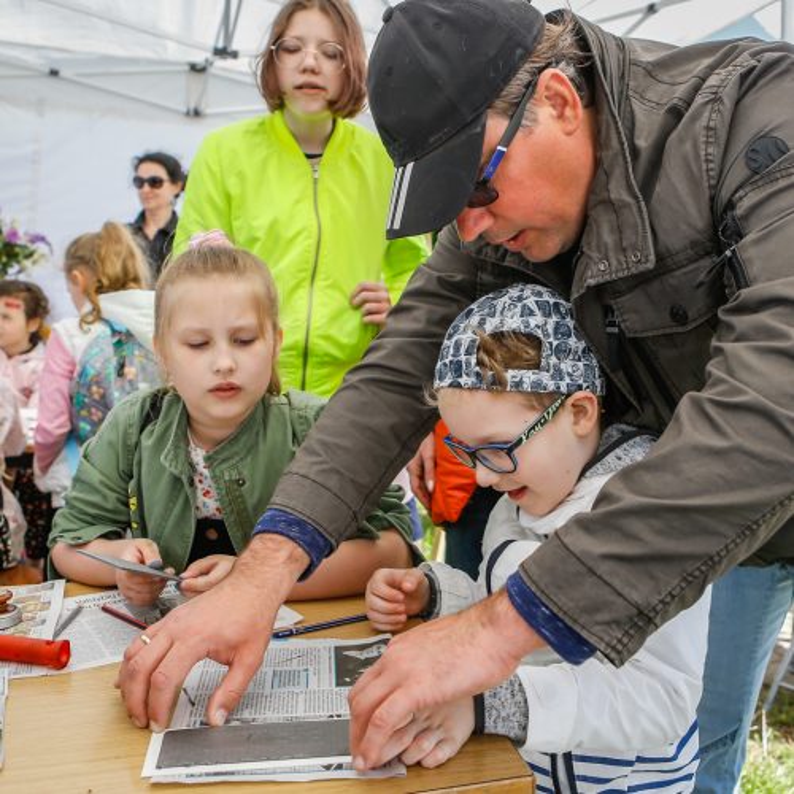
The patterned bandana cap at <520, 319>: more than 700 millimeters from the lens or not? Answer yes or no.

Yes.

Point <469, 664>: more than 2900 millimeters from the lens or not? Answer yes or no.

No.

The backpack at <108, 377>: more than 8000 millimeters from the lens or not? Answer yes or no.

No.

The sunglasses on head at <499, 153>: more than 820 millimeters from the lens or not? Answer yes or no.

Yes.

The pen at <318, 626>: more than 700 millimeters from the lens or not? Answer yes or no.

Yes.

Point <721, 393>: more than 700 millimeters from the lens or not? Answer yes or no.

Yes.

